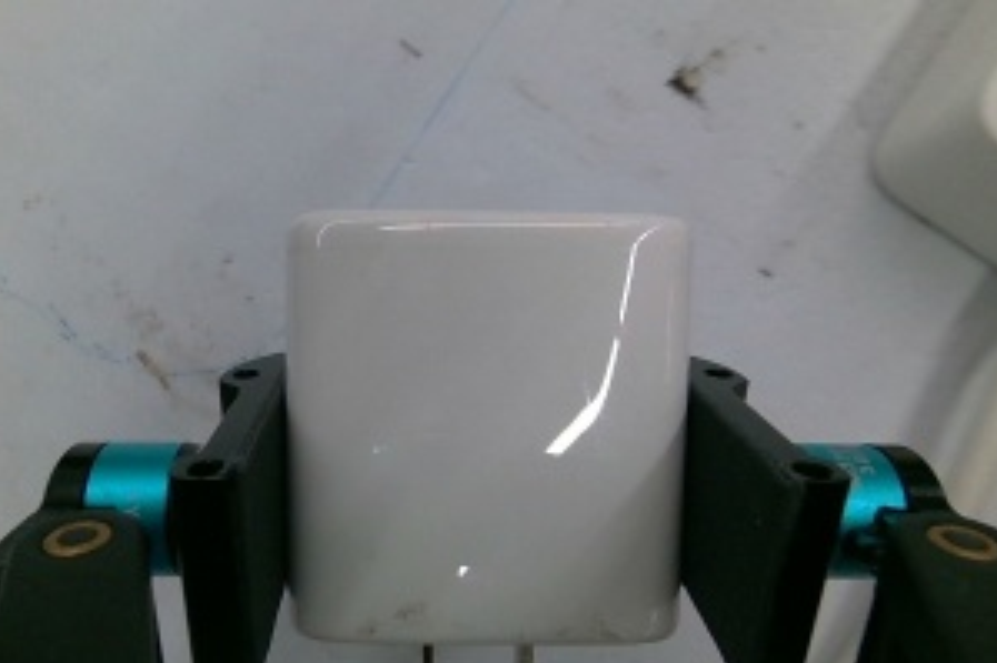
open gripper how much for the white charger block @ (491, 371)? No need to be exact. Reply in plain English.
Probably around 5 centimeters.
